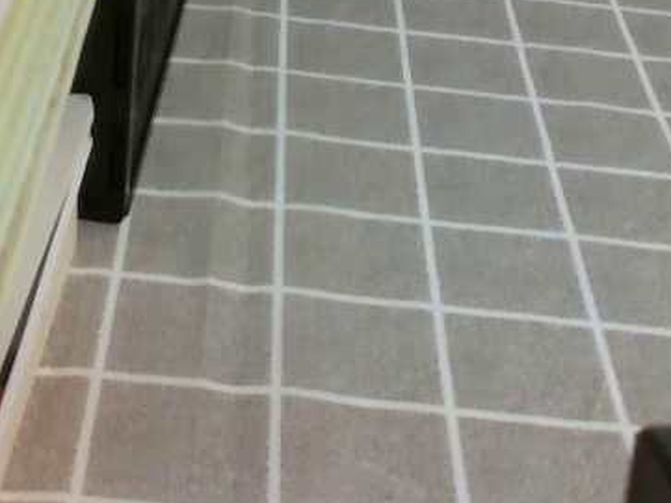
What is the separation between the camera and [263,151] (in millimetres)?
399

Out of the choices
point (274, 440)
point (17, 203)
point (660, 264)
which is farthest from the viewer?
point (660, 264)

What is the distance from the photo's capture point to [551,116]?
0.445m

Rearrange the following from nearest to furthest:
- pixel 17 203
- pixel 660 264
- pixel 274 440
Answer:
1. pixel 17 203
2. pixel 274 440
3. pixel 660 264

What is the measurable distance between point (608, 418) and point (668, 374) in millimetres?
31

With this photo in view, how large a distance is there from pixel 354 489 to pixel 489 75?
215 mm

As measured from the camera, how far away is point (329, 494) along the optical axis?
0.984ft

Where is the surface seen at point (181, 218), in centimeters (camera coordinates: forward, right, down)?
(36.6, -5.0, -1.1)

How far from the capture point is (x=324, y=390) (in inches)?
12.78

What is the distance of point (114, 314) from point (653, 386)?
0.163m

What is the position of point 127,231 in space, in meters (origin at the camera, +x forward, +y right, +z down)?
(0.357, -0.067, -0.006)

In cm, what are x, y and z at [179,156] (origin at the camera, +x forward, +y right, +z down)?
(38.8, -5.4, -3.3)

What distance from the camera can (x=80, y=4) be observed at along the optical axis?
0.226 metres

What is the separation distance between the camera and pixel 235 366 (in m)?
0.325

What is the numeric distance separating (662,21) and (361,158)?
0.620 ft

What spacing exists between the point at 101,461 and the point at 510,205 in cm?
17.7

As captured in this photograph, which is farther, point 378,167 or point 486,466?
point 378,167

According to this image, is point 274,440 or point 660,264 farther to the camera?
point 660,264

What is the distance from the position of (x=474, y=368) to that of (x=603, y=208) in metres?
0.099

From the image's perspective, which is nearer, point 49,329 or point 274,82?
point 49,329

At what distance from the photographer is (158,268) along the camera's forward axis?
0.347 m

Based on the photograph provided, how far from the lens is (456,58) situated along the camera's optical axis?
465 millimetres

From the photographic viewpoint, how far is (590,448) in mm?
328
